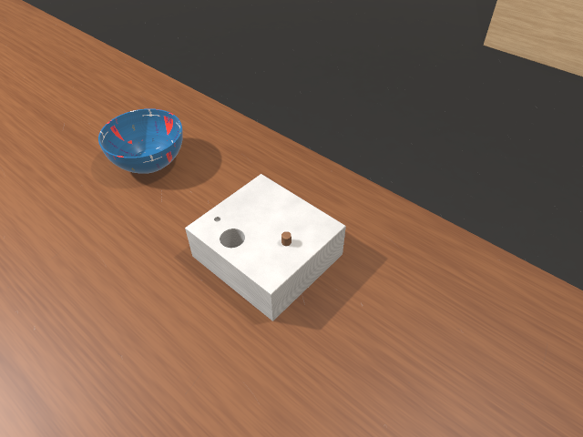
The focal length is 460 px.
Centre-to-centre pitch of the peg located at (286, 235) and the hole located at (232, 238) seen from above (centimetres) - 5.9 cm
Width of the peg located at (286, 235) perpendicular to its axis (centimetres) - 1.0 cm
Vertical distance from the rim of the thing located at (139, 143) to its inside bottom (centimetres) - 5.0 cm
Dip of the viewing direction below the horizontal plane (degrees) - 47°
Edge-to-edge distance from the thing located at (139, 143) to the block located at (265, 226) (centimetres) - 12.4 cm
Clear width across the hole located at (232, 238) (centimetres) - 2.8 cm
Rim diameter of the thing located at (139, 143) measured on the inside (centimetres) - 10.7 cm
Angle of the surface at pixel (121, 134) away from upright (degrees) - 25°
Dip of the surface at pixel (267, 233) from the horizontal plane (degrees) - 0°
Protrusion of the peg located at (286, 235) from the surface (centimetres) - 1.2 cm
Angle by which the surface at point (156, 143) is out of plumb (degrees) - 48°
